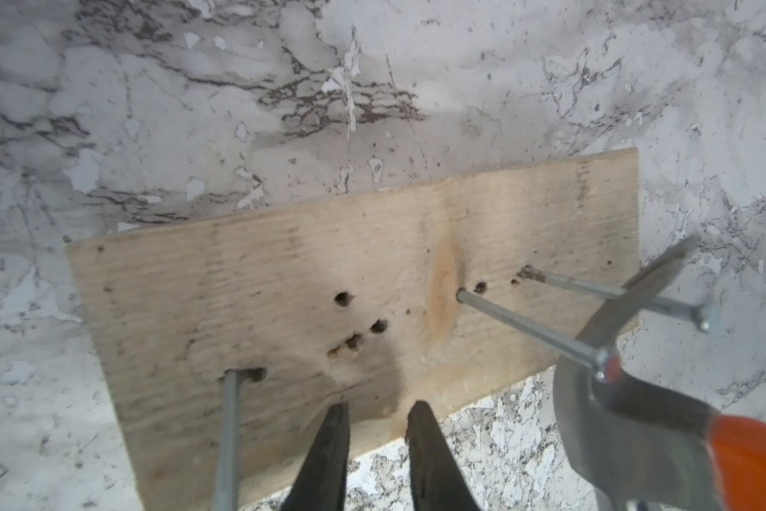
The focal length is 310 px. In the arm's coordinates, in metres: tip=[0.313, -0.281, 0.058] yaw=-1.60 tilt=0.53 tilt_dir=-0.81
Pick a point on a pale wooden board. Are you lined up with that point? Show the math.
Pale wooden board: at (209, 296)
Going straight down, the gripper lands at: (372, 415)
Gap right in the image ≈ -0.043 m
Gap up in the image ≈ 0.040 m
Image right, in the arm's axes = (cos(yaw), sin(yaw)) = (cos(-1.60), sin(-1.60)) = (-0.029, -1.000)
Image up, in the arm's axes = (-sin(yaw), cos(yaw)) = (1.000, -0.029)
Move = gap right × image right + gap up × image up = -0.043 × (-0.029, -1.000) + 0.040 × (1.000, -0.029) = (0.041, 0.042) m
Target = tip + move = (0.313, -0.281) + (0.041, 0.042) = (0.354, -0.239) m
Length of the move = √(0.041² + 0.042²) = 0.059 m
Lined up (within 0.02 m)? 0.059 ≥ 0.02, so no
